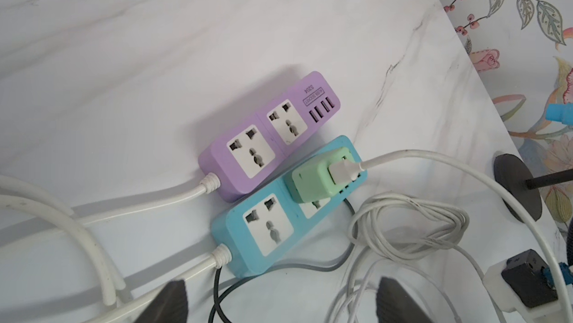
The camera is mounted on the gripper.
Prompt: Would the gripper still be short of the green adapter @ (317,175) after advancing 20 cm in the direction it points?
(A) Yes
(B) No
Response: B

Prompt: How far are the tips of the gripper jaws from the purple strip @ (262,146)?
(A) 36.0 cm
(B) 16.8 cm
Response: B

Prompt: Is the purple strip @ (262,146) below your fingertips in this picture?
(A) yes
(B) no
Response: B

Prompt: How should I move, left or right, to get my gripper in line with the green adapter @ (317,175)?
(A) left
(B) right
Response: B

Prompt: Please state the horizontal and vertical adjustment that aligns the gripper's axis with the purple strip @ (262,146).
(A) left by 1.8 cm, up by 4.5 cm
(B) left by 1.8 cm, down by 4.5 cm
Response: B

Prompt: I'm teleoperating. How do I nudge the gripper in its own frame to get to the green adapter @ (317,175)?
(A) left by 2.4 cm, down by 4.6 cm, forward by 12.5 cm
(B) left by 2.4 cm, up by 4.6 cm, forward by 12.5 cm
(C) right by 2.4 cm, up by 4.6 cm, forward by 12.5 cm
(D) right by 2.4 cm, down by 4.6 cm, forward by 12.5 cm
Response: D

